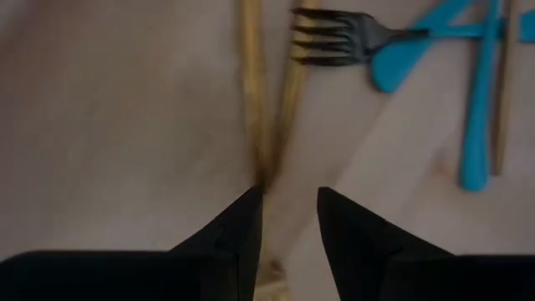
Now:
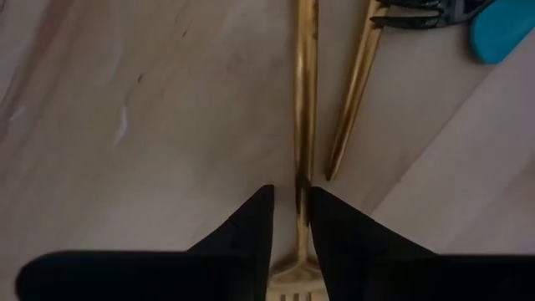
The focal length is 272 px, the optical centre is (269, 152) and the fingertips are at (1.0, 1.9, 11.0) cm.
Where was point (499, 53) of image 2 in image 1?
[393, 84]
